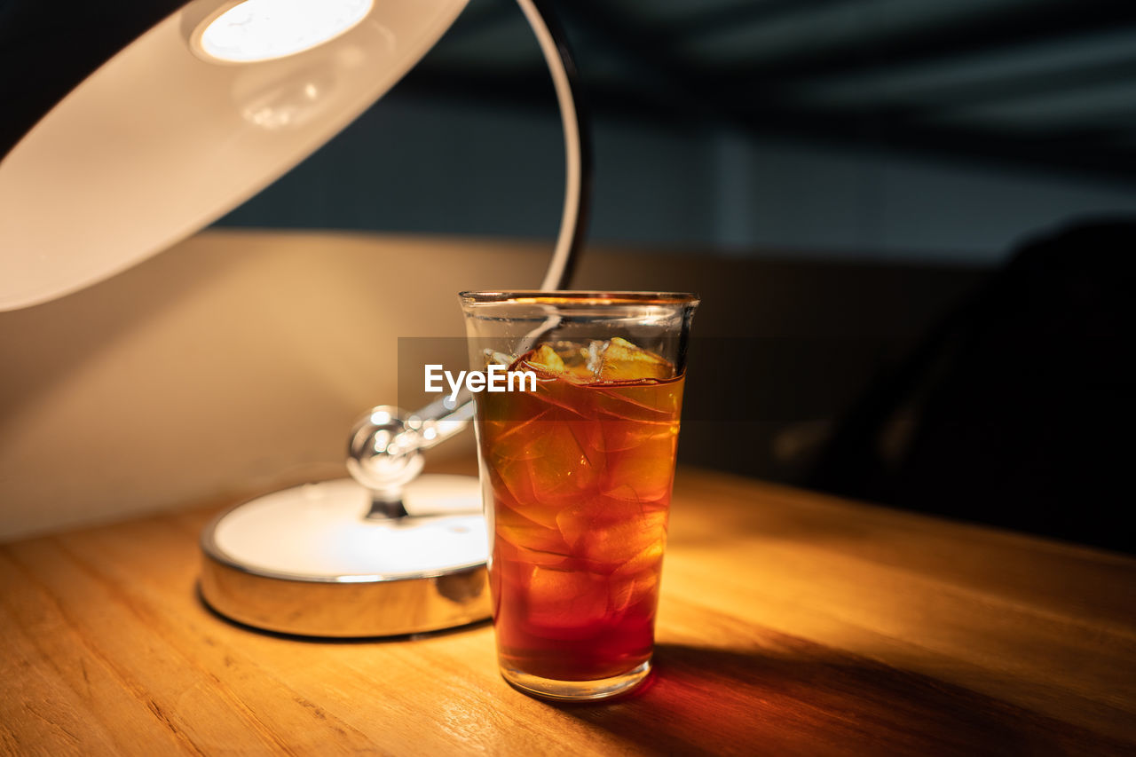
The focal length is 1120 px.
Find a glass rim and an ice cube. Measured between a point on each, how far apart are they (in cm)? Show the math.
Glass rim: at (576, 298), depth ≈ 39.3 cm
Ice cube: at (566, 600), depth ≈ 41.3 cm
Gap across the image ≈ 11.0 cm
Depth gap = 41.3 - 39.3 = 2.0 cm
Distance = √(gap across the image² + depth gap²) = √(11.0² + 2.0²) = 11.2 cm
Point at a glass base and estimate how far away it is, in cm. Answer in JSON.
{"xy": [576, 685], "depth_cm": 41.9}
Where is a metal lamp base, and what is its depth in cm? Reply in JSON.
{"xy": [351, 559], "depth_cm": 52.2}
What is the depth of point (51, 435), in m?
0.662
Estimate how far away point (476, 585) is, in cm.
50.3
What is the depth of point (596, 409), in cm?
40.5
